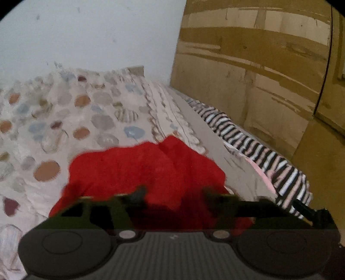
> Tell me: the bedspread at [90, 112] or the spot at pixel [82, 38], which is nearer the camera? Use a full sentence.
From the camera's viewpoint, the closer of the bedspread at [90, 112] and the spot at pixel [82, 38] is the bedspread at [90, 112].
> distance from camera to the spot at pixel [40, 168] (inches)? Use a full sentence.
The spot at pixel [40, 168] lies at roughly 9.6 in from the camera.
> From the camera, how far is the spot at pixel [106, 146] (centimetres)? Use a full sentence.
Measured from the camera, the spot at pixel [106, 146] is 35.3 cm away.
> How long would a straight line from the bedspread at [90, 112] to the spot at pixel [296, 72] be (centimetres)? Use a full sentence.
distance from the bedspread at [90, 112] to the spot at pixel [296, 72] is roughly 87.9 cm
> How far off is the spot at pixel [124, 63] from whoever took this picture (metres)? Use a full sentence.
The spot at pixel [124, 63] has a depth from the camera of 1.264 m.
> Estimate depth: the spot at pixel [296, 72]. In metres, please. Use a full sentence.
From the viewpoint of this photo, the spot at pixel [296, 72] is 0.526 m away.
